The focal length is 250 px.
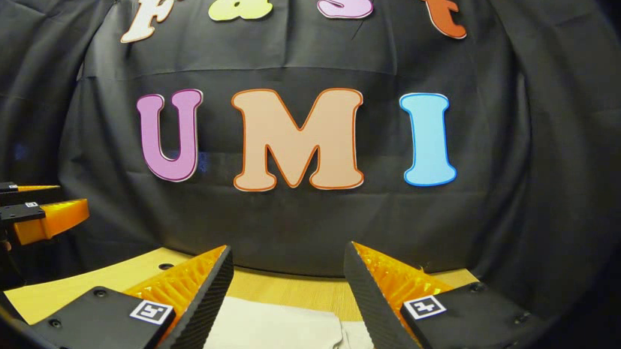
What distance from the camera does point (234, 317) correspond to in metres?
0.453

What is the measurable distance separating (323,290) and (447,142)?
1.965 ft

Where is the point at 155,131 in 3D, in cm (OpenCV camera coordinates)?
(-48.8, -14.2, 63.5)

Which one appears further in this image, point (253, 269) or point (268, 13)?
point (253, 269)

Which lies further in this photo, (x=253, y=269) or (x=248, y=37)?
(x=253, y=269)

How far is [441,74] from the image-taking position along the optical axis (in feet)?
1.932

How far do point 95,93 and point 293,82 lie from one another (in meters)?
0.789

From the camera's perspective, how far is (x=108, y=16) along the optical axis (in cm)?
57.0

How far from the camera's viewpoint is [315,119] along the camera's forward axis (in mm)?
619

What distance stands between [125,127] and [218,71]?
1.348 feet

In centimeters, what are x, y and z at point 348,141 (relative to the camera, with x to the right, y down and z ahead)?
(10.1, -9.8, 63.0)

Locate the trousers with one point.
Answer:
(278, 344)

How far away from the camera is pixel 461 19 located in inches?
21.38

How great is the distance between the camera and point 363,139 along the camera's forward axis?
2.074 feet

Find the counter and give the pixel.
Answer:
(45, 295)

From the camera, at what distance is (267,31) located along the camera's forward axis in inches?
23.25

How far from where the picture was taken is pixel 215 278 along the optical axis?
4.31 inches

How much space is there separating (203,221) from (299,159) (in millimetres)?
379
